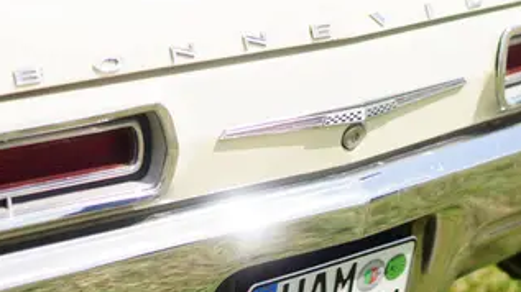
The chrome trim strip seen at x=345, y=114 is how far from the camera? 2.26 m
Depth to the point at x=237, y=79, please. 2.18 m
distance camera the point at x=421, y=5 2.32 m
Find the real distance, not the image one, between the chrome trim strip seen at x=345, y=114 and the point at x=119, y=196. 0.35 m
